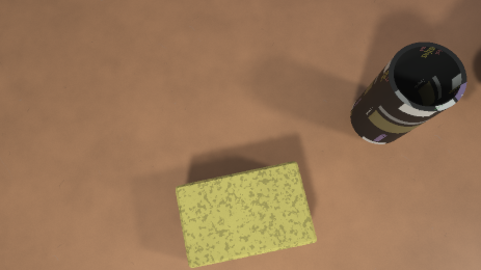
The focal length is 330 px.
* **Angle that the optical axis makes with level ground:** 73°
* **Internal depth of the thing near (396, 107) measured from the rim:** 0.068 m
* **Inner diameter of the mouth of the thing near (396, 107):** 0.040 m
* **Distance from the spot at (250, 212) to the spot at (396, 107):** 0.116 m
